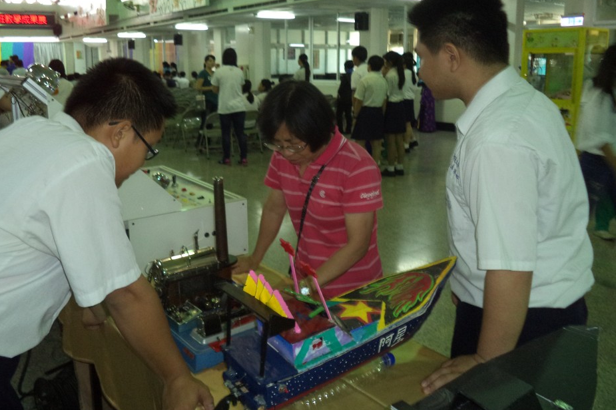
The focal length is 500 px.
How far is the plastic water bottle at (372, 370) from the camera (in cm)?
113.8
